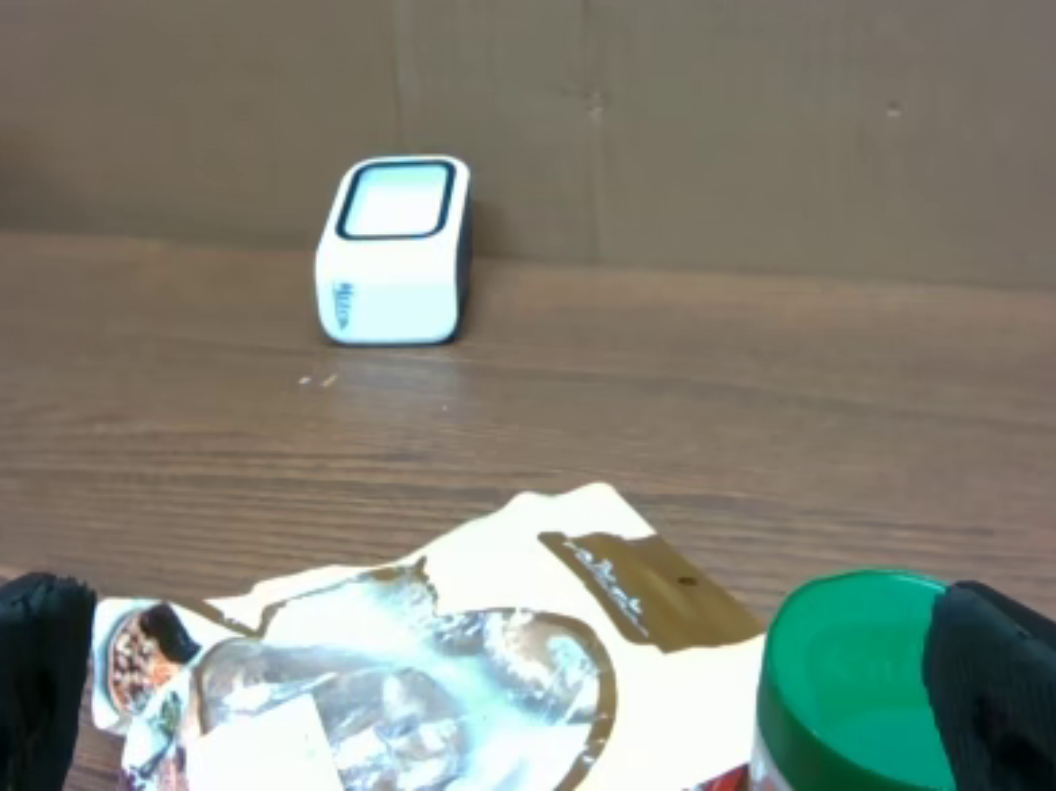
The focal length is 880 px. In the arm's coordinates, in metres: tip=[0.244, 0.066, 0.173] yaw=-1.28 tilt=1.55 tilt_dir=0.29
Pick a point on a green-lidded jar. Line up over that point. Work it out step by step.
Green-lidded jar: pixel (846, 711)
Where the gripper would land: below the picture
Offset right in the picture ≈ 0.069 m
Offset up in the picture ≈ 0.068 m
Picture right, in the arm's axes = (cos(yaw), sin(yaw)) = (cos(-1.28), sin(-1.28)) = (0.287, -0.958)
Picture up, in the arm's axes = (-sin(yaw), cos(yaw)) = (0.958, 0.287)
Move = offset right × picture right + offset up × picture up = 0.069 × (0.287, -0.958) + 0.068 × (0.958, 0.287) = (0.085, -0.047) m
New position = tip + move = (0.244, 0.066) + (0.085, -0.047) = (0.329, 0.019) m
Distance to move = √(0.085² + (-0.047)²) = 0.097 m
Already lined up (within 0.02 m)? 0.097 ≥ 0.02, so no
